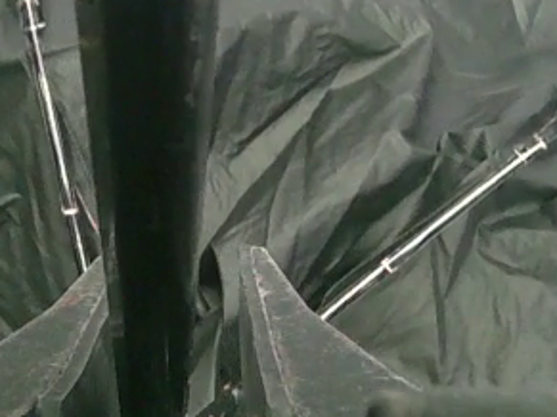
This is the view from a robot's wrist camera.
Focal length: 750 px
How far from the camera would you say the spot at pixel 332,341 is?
9.7 centimetres
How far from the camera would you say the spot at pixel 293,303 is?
11.1 centimetres
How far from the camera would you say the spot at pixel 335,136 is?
41.3 centimetres
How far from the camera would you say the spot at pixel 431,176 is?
42.2 centimetres
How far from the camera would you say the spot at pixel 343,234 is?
39.9 centimetres
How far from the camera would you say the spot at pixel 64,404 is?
8.1 centimetres
